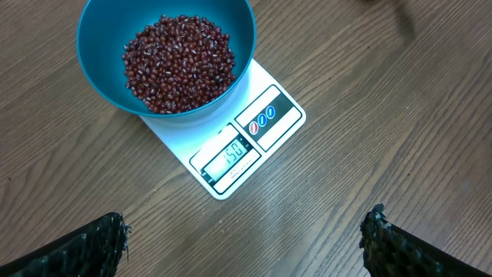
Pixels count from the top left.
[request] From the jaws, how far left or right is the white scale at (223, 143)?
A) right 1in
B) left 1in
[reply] B)
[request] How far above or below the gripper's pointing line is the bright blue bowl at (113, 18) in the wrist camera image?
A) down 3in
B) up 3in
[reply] B)
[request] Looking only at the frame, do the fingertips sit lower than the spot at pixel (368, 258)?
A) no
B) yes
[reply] A)
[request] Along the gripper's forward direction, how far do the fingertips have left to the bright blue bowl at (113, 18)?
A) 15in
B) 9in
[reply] B)
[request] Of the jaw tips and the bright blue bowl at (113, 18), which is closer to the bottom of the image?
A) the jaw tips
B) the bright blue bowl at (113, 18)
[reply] A)
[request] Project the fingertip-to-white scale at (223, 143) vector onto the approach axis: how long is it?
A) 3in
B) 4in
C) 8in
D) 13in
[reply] C)
